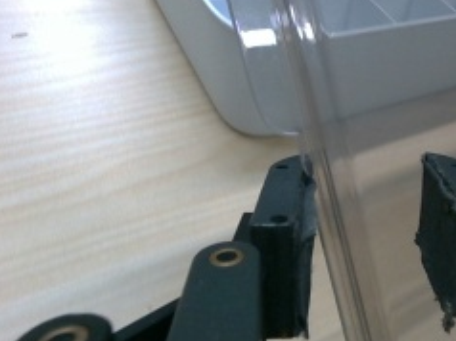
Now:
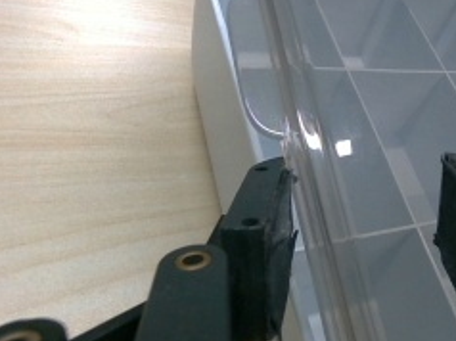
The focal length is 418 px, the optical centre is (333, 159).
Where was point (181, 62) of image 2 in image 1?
out of view
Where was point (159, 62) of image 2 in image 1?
out of view
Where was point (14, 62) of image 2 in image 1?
out of view
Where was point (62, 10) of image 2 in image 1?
out of view
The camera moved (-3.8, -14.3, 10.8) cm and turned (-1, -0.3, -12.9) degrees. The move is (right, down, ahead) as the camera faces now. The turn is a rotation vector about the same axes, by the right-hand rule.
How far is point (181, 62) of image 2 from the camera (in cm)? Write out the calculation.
In image 1: out of view, so can't triangulate
Depth by eye ≈ 23.7 cm
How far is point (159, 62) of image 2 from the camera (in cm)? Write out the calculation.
In image 1: out of view, so can't triangulate
Depth by eye ≈ 23.1 cm
